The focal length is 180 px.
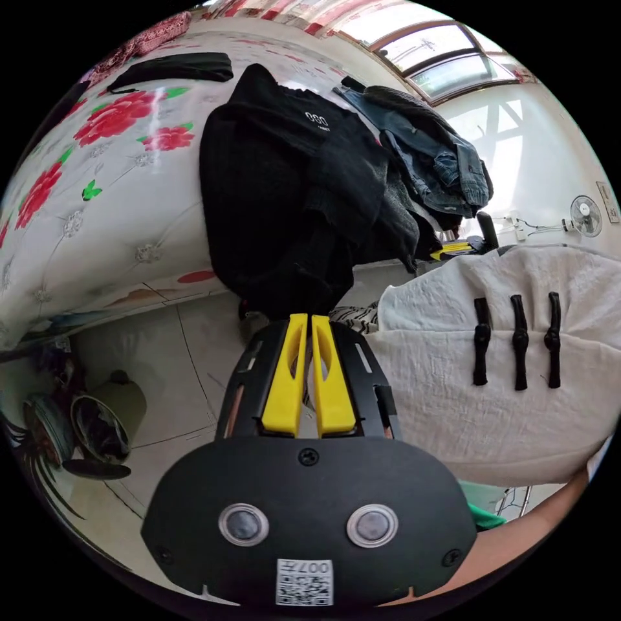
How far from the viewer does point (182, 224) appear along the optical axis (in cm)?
14.9

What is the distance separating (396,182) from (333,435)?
0.571 metres

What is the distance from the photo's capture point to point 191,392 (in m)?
0.743

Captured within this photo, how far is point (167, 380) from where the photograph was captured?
2.240ft

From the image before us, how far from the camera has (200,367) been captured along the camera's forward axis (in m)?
0.787

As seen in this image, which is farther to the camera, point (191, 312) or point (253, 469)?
point (191, 312)

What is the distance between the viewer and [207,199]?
0.514 feet

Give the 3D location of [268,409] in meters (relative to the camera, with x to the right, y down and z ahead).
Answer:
(-0.018, 0.037, 0.065)

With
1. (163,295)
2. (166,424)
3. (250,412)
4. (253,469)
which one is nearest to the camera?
(253,469)

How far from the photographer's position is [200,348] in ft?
2.614

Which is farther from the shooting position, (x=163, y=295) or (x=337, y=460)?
(x=163, y=295)

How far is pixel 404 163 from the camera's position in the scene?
0.464 meters

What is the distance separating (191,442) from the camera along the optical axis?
2.229ft

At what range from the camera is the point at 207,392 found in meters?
0.790

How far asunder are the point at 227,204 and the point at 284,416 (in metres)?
0.215

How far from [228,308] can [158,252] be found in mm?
786

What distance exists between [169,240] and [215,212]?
0.059m

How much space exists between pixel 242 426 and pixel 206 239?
0.209 m

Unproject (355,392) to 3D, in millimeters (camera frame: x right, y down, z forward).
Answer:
(18, 33, 72)

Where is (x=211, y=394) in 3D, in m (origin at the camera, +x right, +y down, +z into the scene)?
(-0.533, 0.413, 0.797)

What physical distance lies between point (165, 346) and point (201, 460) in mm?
956

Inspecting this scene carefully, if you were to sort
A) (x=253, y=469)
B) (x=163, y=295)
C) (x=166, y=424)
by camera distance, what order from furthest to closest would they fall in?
(x=166, y=424) → (x=163, y=295) → (x=253, y=469)
